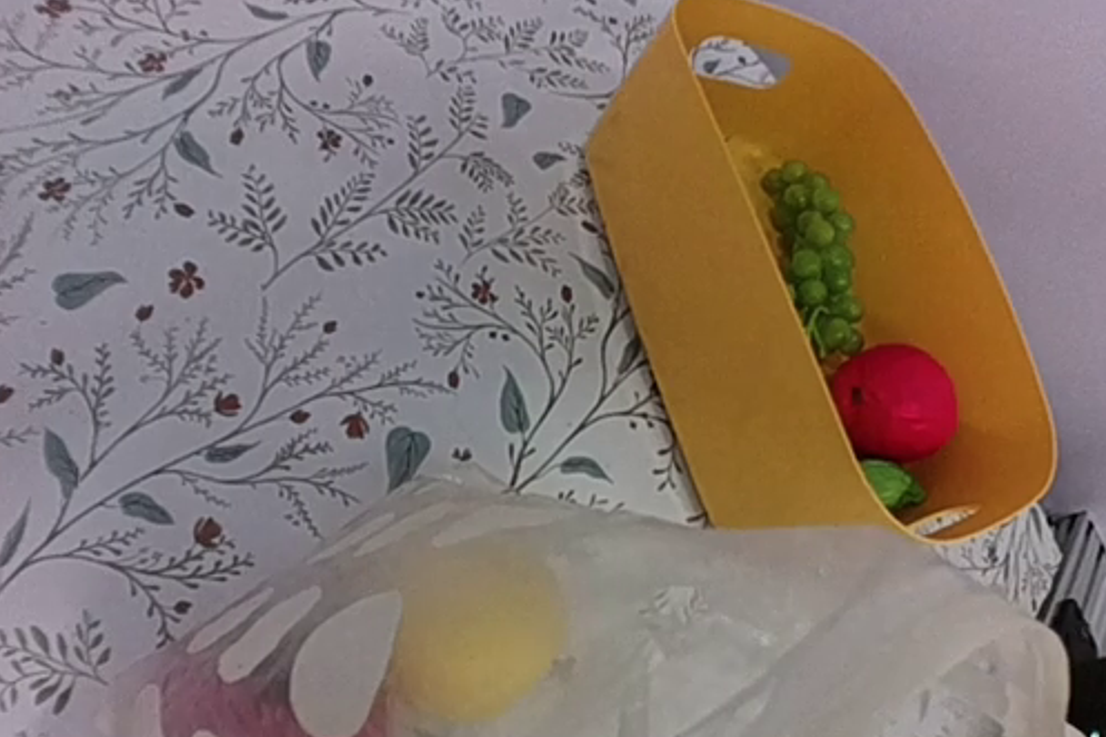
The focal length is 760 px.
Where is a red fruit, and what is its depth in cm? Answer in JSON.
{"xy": [895, 397], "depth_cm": 41.8}
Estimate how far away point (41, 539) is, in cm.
21.7
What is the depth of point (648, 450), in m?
0.384
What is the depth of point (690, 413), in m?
0.371
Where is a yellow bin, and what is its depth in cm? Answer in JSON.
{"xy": [684, 145], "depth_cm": 32.8}
